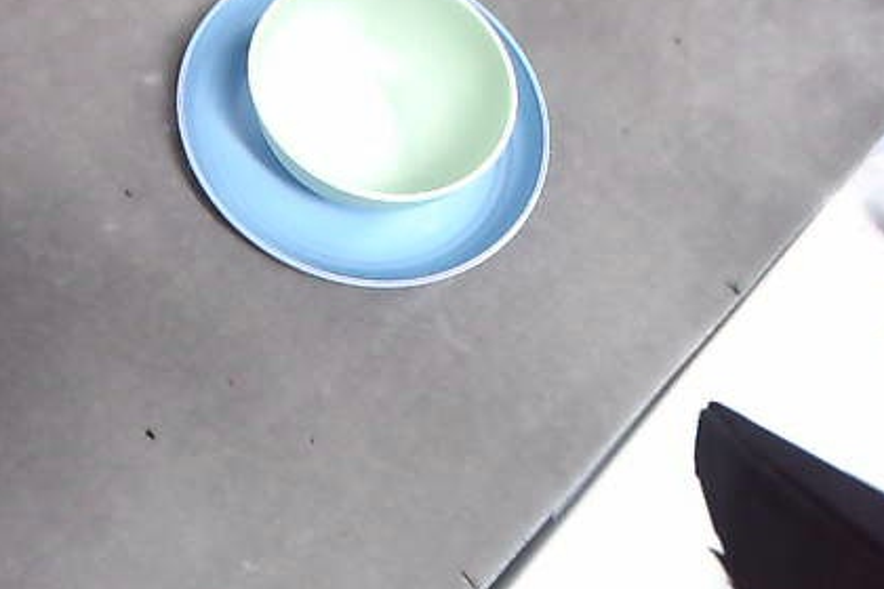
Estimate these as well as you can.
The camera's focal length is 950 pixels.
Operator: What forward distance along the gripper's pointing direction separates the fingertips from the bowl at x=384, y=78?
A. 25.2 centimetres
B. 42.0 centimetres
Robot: B
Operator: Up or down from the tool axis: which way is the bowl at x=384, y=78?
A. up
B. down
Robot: B
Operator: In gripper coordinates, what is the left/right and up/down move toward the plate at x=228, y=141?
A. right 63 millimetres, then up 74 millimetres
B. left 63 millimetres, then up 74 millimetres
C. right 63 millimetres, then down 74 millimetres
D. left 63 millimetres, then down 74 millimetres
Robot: D
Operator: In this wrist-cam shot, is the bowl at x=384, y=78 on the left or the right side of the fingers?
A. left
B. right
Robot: B
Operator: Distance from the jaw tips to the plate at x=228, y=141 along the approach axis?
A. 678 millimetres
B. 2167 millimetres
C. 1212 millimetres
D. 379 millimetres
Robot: D
